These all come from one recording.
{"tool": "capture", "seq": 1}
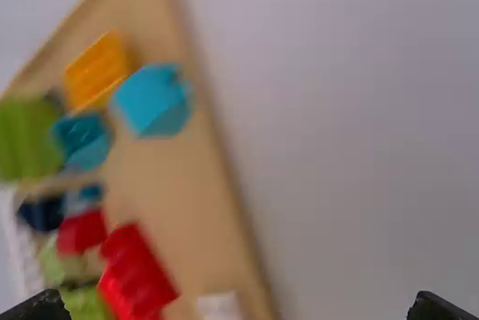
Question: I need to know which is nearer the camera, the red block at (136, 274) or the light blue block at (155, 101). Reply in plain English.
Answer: Depth-wise, of the red block at (136, 274) and the light blue block at (155, 101), the nearer is the light blue block.

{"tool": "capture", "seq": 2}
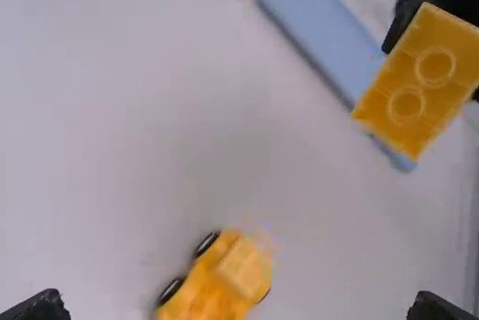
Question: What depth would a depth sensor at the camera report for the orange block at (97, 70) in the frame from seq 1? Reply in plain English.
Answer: The estimated depth of the orange block at (97, 70) in the frame from seq 1 from the camera is 22.5 cm.

